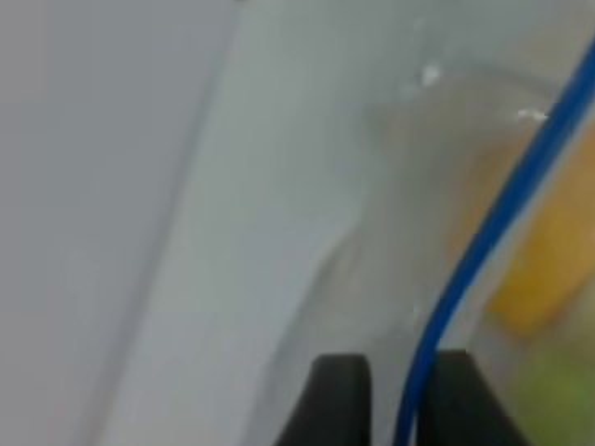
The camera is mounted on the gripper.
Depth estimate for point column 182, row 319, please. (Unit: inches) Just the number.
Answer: 18.9
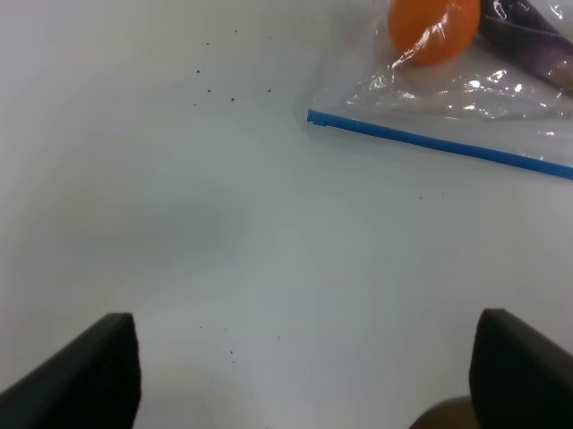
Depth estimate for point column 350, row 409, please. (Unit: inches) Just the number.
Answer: 10.4
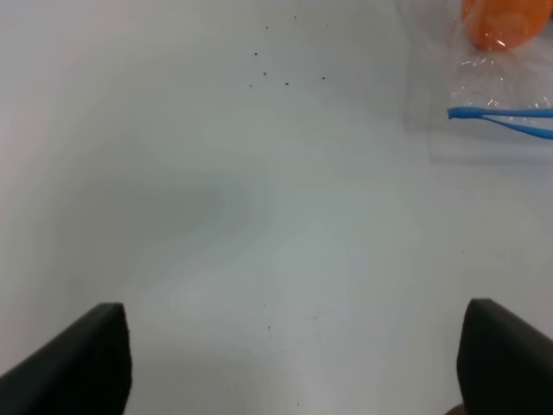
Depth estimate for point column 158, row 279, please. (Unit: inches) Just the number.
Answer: 10.4
